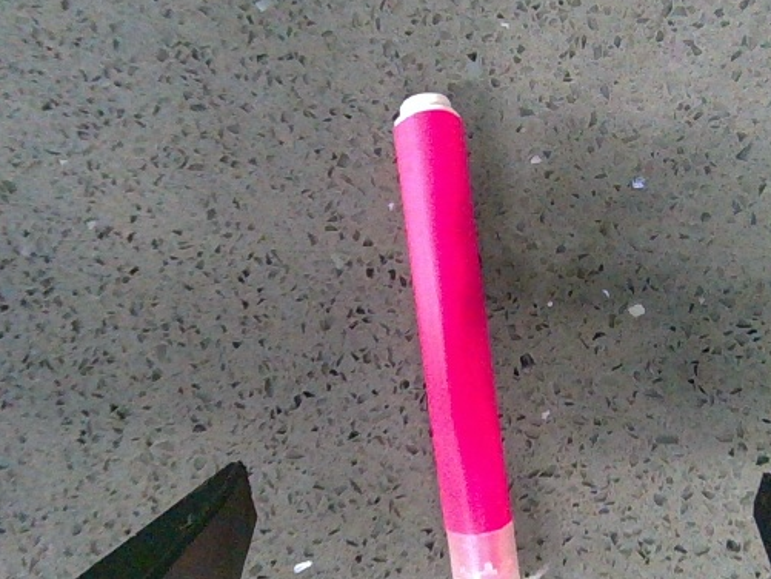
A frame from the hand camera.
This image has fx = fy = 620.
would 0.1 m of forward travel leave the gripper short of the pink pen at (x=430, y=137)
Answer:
no
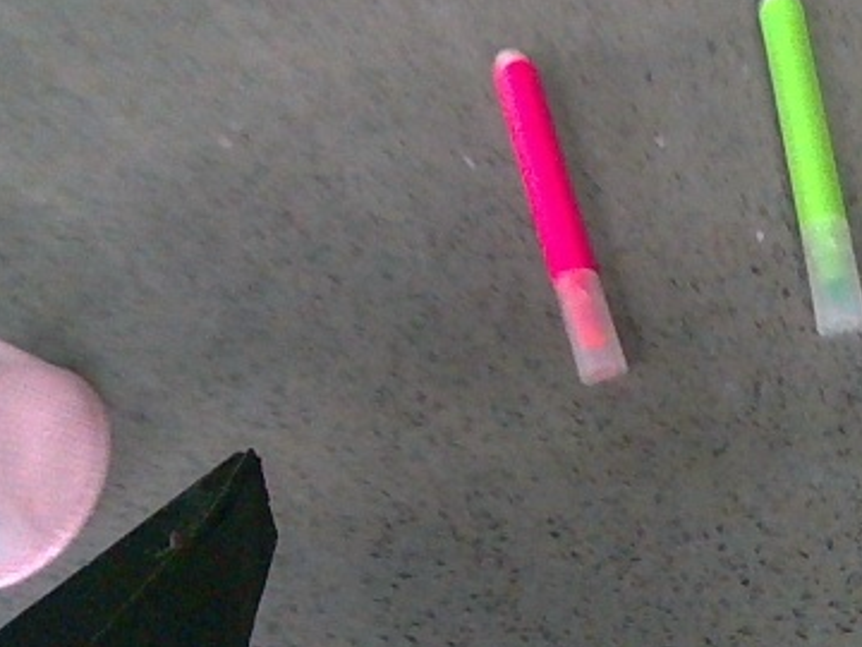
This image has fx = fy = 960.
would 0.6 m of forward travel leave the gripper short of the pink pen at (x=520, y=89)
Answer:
no
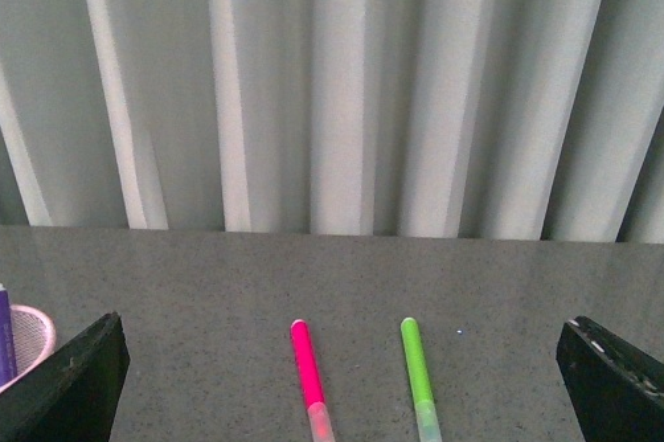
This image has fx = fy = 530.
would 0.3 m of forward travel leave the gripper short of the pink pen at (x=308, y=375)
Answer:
no
